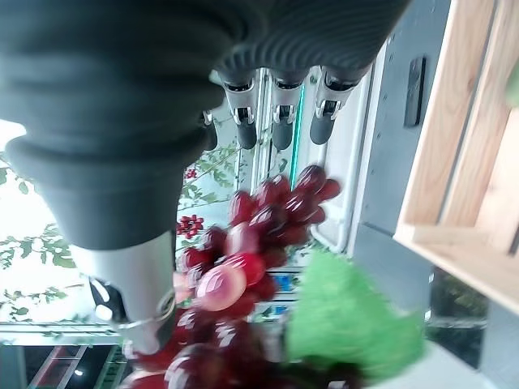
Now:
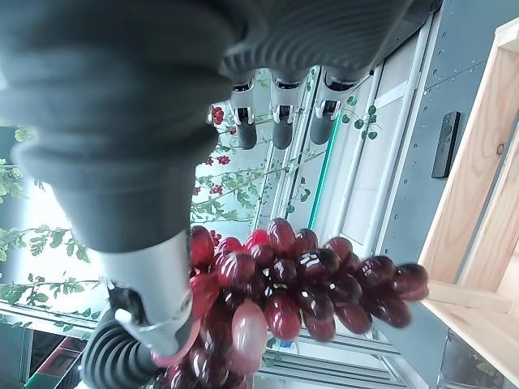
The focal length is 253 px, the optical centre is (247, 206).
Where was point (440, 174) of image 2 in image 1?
[412, 122]
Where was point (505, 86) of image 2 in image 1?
[471, 17]
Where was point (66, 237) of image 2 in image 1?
[37, 246]
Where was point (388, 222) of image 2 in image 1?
[366, 178]
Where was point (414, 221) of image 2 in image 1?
[390, 173]
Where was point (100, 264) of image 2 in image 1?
on the gripper
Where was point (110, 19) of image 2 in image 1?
on the gripper
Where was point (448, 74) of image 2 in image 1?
[411, 18]
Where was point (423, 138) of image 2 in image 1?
[392, 89]
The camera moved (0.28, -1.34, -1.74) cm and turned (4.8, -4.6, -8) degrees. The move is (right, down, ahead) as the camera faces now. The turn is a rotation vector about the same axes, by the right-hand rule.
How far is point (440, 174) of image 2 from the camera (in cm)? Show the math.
Match in image 1: (412, 122)
Lens distortion: small
With the camera's turn undone = (412, 122) rotated by (-4.8, 4.6, 8) degrees = (448, 167)
Shift in x = 448 - 440 = 8 px, too small to triangulate
Depth ~ 55.5 cm
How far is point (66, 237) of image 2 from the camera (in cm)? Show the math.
Match in image 1: (37, 246)
Lens distortion: small
With the camera's turn undone = (37, 246) rotated by (-4.8, 4.6, 8) degrees = (62, 238)
Shift in x = 62 - 66 = -4 px, too small to triangulate
Depth ~ 102.9 cm
